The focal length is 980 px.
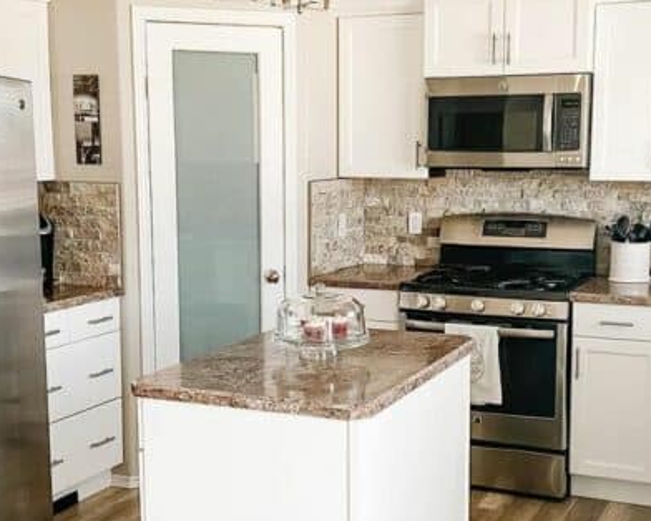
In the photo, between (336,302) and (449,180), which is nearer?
(336,302)

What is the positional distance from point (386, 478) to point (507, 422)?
193 cm

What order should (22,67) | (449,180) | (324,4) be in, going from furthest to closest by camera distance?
(449,180) > (22,67) > (324,4)

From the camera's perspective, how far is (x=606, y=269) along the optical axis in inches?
188

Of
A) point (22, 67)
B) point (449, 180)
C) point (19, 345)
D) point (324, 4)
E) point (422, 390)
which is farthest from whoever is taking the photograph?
point (449, 180)

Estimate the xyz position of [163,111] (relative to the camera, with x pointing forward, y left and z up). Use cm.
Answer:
(444, 71, 65)

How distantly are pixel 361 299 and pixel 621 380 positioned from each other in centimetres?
126

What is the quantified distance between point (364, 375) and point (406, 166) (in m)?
2.38

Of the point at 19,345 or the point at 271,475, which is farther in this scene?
the point at 19,345

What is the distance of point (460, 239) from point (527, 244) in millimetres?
351

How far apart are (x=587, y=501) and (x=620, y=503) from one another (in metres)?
0.15

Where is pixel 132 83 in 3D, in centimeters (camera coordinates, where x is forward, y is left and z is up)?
(435, 83, 76)

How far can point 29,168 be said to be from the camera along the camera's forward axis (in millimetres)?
3666

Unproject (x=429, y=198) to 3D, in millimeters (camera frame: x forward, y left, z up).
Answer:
(5178, -549, 327)

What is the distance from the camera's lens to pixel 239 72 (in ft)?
15.0

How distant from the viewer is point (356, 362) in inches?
111

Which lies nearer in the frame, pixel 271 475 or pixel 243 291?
pixel 271 475

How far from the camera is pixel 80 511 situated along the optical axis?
4247 mm

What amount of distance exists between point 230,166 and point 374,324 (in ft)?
3.30

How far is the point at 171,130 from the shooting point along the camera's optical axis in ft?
14.7

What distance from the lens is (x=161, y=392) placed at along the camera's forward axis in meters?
2.57

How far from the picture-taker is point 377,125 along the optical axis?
493 cm

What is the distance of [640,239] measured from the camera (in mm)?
4477
